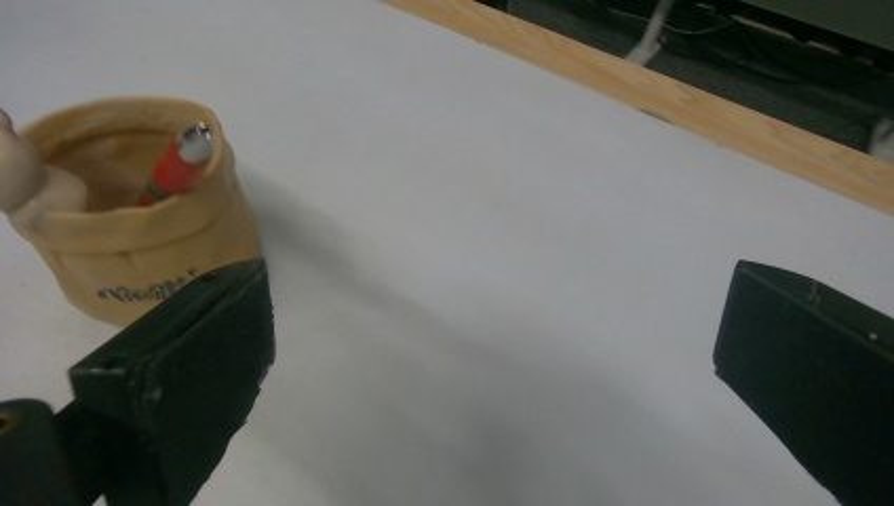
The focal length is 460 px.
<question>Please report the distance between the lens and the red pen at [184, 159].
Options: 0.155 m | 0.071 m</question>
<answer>0.155 m</answer>
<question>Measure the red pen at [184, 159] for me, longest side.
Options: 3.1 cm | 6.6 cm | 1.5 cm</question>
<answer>3.1 cm</answer>
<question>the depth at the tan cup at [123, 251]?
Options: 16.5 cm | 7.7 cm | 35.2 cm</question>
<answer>16.5 cm</answer>
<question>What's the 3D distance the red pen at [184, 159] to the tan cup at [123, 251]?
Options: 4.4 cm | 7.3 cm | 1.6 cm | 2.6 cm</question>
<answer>4.4 cm</answer>
